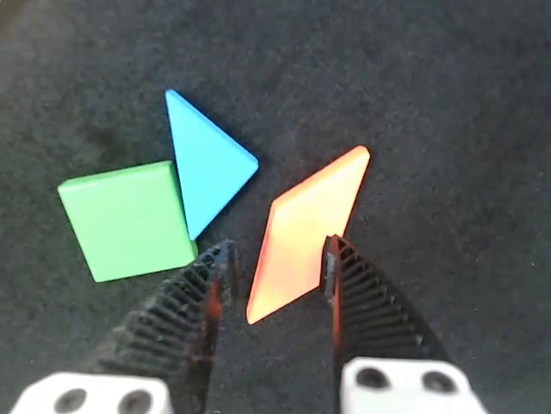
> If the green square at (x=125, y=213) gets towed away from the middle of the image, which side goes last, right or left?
right
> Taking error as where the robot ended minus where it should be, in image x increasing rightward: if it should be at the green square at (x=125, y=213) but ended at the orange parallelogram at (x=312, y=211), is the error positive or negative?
positive
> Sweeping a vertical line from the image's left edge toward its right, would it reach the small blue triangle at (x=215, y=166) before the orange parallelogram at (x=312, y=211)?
yes
